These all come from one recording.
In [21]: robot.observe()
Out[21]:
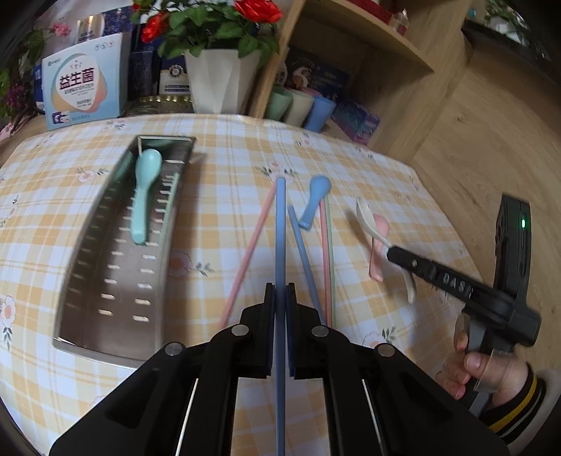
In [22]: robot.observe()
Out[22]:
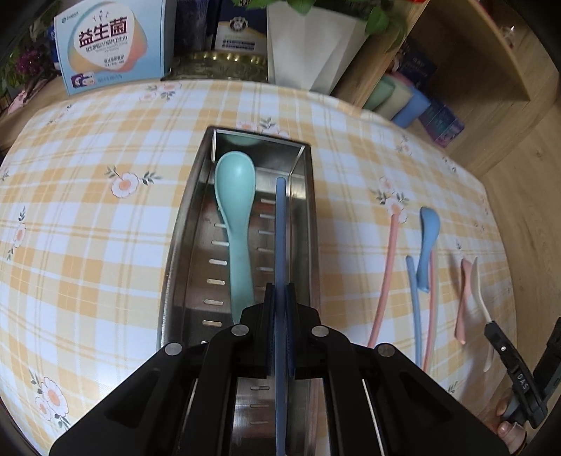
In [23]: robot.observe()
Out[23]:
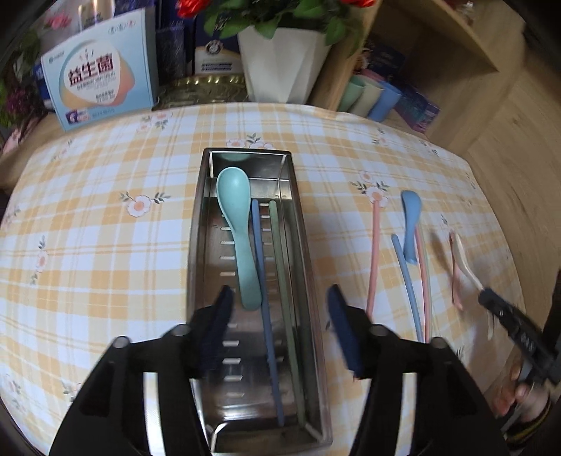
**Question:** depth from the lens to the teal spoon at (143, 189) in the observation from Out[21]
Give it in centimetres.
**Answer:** 21.4 cm

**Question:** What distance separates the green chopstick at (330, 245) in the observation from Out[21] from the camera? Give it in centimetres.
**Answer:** 27.2 cm

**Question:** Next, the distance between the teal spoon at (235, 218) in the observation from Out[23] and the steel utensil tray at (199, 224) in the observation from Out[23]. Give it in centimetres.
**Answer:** 4.4 cm

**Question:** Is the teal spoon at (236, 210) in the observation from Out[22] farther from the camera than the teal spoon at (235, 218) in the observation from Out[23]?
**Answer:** No

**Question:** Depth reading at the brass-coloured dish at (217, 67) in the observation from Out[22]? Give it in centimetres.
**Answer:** 34.7 cm

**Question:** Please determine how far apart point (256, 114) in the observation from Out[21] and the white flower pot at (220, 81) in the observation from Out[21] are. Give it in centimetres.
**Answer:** 11.3 cm

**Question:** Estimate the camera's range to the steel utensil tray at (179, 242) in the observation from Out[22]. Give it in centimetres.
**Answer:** 12.4 cm

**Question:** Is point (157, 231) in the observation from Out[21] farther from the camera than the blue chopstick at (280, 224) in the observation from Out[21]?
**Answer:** Yes

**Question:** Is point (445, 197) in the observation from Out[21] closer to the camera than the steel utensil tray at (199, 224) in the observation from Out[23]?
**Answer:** No

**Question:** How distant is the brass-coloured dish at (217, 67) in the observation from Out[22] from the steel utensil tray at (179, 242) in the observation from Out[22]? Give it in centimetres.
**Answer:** 43.0 cm

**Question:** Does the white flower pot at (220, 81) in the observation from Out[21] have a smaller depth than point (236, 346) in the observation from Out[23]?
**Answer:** No

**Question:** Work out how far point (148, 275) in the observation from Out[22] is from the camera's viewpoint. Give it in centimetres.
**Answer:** 14.5 cm

